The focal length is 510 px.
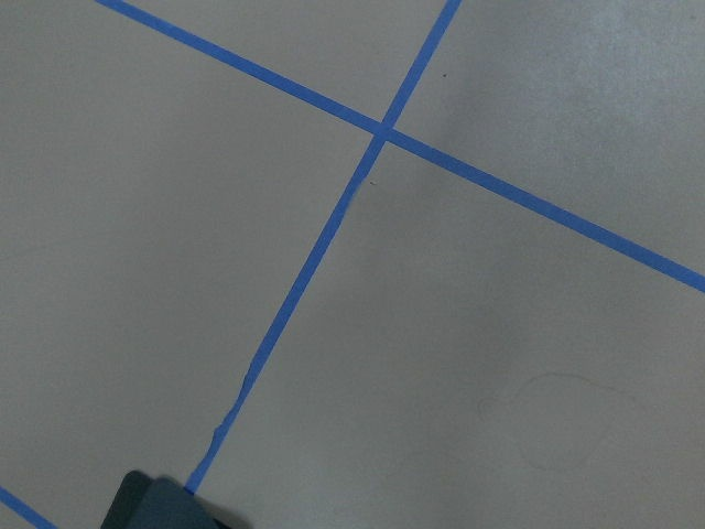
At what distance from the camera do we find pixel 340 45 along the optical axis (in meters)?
0.389

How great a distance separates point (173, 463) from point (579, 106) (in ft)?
1.308

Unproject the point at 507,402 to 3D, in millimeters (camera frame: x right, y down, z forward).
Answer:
(107, 97, 353)

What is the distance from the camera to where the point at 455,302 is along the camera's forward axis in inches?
14.29

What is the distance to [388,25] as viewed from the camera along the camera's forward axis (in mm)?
384

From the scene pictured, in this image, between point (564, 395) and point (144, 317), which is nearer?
point (564, 395)

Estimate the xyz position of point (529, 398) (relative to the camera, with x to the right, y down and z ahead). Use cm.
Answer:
(12.2, 9.4, 35.1)

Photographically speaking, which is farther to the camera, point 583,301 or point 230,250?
point 230,250

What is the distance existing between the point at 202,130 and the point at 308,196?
0.341ft

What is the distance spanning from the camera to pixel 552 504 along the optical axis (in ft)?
1.129

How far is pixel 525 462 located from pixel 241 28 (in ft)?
1.274

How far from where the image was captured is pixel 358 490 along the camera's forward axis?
365 millimetres

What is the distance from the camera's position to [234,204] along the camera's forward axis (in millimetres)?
395

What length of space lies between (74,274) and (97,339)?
5.7cm

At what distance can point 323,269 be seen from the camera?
380 millimetres

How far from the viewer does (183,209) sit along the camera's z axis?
1.316ft

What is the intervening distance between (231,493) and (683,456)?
12.39 inches

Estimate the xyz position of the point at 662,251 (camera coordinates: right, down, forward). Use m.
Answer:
(0.210, -0.007, 0.343)

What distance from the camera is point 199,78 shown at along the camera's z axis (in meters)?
0.407

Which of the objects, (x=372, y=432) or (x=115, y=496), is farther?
(x=115, y=496)

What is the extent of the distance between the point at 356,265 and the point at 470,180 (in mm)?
103
